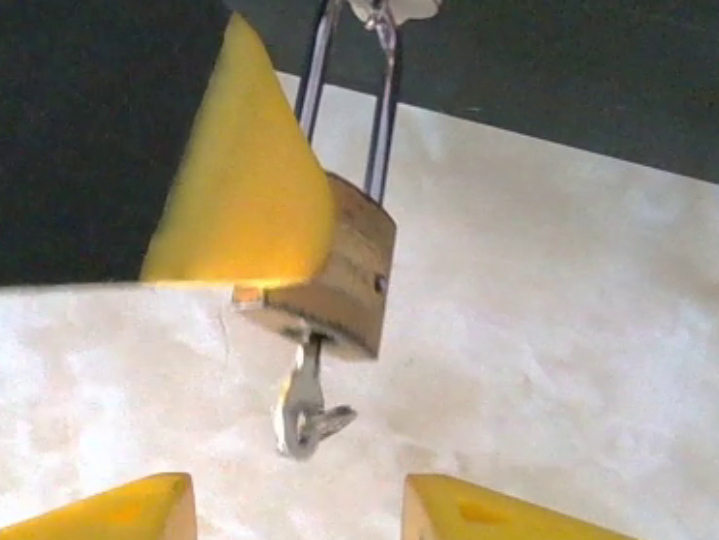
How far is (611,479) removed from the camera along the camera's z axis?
0.197m

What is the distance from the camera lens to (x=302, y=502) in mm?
188

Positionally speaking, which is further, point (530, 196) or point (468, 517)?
point (530, 196)

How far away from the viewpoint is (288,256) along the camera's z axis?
0.109 meters

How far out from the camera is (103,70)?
3.23 inches

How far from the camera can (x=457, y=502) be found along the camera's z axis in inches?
3.30

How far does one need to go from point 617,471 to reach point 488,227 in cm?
6.9

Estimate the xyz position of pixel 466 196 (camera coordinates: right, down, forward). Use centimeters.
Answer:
(2.9, -2.0, 20.7)

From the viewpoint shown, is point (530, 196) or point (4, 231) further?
point (530, 196)

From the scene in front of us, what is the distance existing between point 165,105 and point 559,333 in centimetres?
14.2

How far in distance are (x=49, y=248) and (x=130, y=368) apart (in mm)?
116

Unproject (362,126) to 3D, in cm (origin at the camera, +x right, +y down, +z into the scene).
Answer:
(0.1, -3.9, 20.8)

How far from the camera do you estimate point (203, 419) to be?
0.189m

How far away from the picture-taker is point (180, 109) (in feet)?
0.287

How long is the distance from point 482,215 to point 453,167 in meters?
0.015

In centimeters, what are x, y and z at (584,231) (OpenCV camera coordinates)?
(6.0, -1.1, 20.9)

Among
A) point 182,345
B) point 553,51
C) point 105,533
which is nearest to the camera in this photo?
point 105,533

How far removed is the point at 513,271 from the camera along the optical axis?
0.205 metres

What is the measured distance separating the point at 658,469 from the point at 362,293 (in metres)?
0.112

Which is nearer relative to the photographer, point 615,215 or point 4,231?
point 4,231

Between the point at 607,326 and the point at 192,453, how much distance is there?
0.111m

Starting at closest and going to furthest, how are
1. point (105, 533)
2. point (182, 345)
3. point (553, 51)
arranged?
point (105, 533) < point (553, 51) < point (182, 345)

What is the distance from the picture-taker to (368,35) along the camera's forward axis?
18.5 cm
